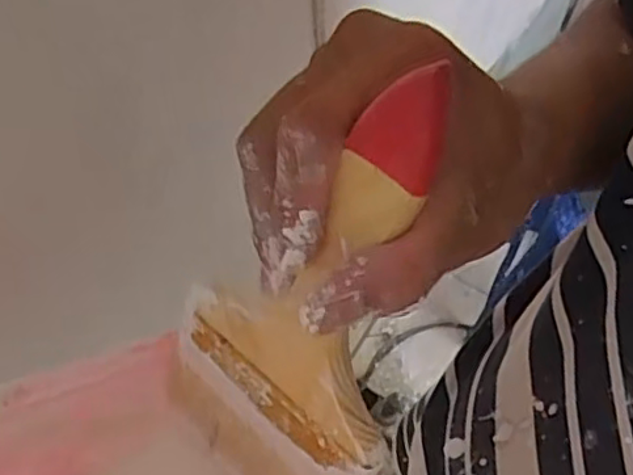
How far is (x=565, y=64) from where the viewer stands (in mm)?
351

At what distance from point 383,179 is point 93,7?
34.7 centimetres

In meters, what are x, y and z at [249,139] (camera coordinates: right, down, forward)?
(-0.019, -0.029, 0.216)

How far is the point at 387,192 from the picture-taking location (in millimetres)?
196

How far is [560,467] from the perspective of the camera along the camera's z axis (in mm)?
300

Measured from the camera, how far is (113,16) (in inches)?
19.16

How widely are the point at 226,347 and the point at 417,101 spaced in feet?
0.438

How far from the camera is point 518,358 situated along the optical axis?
0.350m

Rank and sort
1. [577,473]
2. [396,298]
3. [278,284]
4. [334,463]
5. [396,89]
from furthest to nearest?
[577,473]
[334,463]
[278,284]
[396,298]
[396,89]

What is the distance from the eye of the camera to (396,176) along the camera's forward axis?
191 millimetres

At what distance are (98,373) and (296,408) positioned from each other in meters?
0.079

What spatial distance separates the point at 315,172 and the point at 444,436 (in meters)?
0.259

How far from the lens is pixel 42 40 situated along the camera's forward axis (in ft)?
1.611

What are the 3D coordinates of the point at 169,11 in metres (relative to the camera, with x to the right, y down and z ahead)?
(-0.098, -0.151, 0.496)

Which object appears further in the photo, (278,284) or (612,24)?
(612,24)

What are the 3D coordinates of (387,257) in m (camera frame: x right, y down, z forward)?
(0.019, 0.006, 0.201)

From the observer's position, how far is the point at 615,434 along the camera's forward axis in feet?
0.889

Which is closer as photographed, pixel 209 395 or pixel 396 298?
pixel 396 298

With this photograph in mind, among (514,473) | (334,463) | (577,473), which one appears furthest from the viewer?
(514,473)

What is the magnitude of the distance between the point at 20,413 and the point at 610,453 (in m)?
0.212

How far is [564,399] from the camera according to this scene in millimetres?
306

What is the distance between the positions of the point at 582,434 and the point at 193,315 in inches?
6.25
